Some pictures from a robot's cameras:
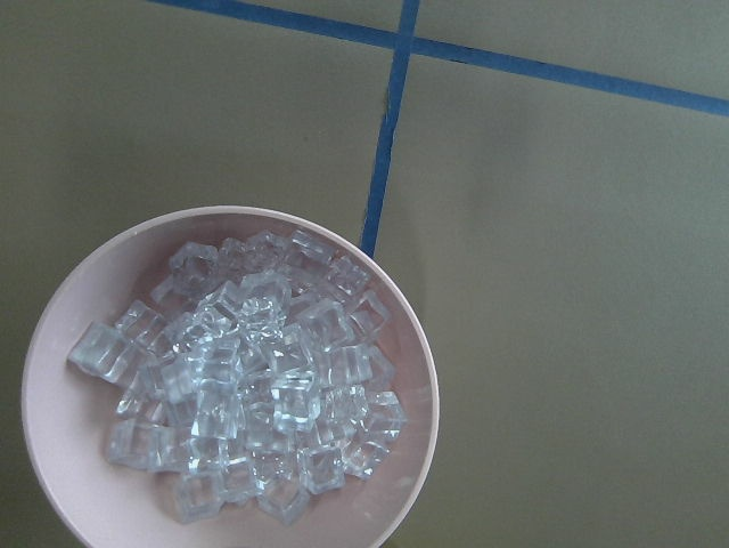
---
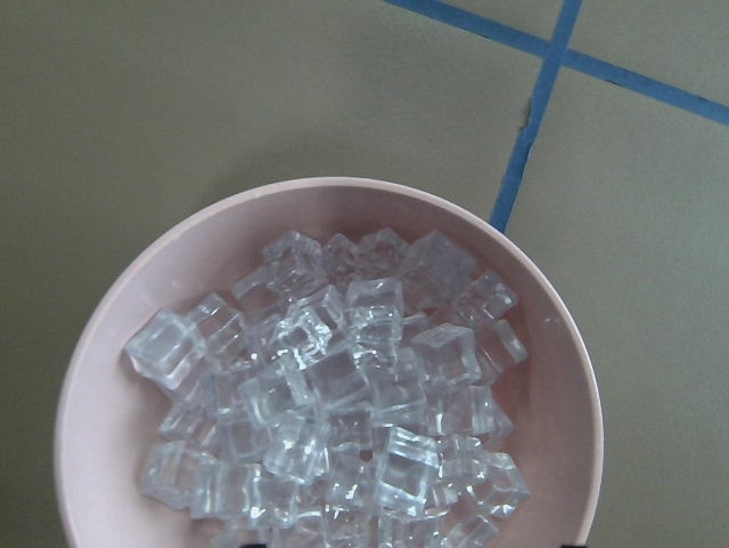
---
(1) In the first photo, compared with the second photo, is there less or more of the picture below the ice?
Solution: less
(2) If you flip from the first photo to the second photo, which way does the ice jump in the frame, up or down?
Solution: up
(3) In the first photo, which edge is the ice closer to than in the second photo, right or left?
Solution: left
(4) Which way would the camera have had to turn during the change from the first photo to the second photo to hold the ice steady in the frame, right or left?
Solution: right
